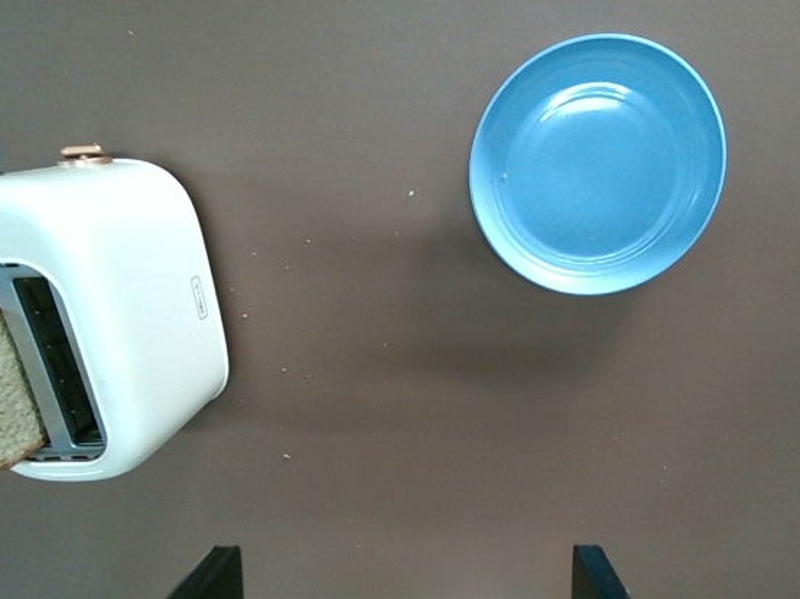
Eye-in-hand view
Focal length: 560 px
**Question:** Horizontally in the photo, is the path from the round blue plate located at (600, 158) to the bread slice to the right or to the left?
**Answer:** left

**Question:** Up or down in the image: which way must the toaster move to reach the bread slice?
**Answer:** down

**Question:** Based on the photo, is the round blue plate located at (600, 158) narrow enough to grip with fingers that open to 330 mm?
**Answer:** yes

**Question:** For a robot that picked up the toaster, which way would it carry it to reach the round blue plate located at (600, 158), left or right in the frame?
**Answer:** right

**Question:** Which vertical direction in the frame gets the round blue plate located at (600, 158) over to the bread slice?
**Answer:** down

